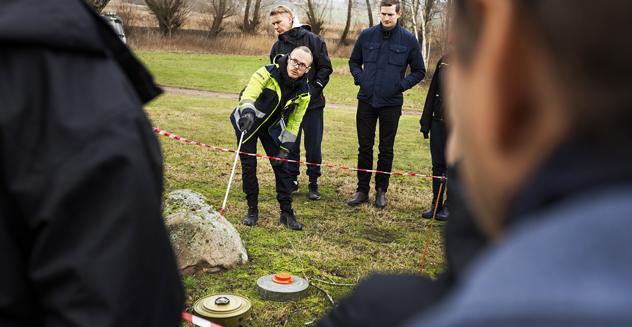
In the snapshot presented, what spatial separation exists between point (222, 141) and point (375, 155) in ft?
10.5

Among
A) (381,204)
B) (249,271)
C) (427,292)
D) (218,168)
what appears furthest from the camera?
(218,168)

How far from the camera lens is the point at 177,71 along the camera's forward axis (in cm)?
2215

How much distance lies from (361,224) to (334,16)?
4129cm

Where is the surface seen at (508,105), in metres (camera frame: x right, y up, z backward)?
(0.15, 0.04, -0.36)

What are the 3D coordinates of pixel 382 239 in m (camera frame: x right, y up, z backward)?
(0.75, -0.86, -5.34)

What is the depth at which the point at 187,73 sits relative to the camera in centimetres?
2205

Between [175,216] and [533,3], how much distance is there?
432cm

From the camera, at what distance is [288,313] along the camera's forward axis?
3631 mm

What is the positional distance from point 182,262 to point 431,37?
27430mm

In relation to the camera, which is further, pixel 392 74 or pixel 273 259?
pixel 392 74

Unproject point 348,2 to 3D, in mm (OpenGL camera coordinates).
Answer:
(2494, 12498, -36524)

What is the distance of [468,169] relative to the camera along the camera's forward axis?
43 centimetres

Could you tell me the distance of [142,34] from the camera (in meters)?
31.4

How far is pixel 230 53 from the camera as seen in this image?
30397mm

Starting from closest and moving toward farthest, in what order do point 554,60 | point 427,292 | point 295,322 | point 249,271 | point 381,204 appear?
1. point 554,60
2. point 427,292
3. point 295,322
4. point 249,271
5. point 381,204

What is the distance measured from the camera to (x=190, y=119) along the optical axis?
476 inches

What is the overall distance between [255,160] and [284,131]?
476 mm

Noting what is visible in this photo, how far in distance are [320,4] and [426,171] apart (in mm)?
31406

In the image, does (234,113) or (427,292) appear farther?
(234,113)

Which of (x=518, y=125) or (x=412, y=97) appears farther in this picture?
(x=412, y=97)

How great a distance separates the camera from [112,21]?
1976cm

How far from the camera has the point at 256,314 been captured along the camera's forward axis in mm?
3555
